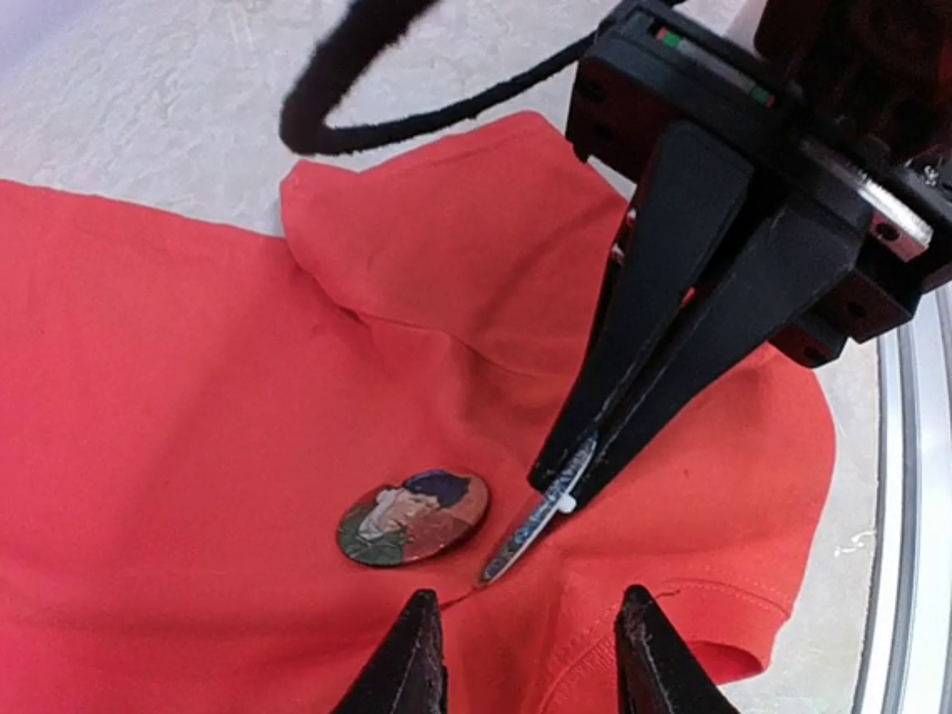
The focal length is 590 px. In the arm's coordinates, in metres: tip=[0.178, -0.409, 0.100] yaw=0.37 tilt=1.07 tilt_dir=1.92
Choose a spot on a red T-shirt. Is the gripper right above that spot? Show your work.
Red T-shirt: pixel (206, 385)
Spot straight below the gripper: (517, 645)
Error right in the image: about -0.126 m
Error up in the image: about 0.093 m
Image right, in the arm's axes = (cos(yaw), sin(yaw)) = (cos(0.37), sin(0.37)) = (0.932, 0.362)
Image up, in the arm's axes = (-sin(yaw), cos(yaw)) = (-0.362, 0.932)
Move = error right * image right + error up * image up = -0.126 * (0.932, 0.362) + 0.093 * (-0.362, 0.932) = (-0.151, 0.041) m
New position = tip + move = (0.178, -0.409) + (-0.151, 0.041) = (0.027, -0.368) m
Length of the move = sqrt((-0.151)^2 + 0.041^2) = 0.156 m
Lined up (within 0.02 m)? 0.156 >= 0.02, so no
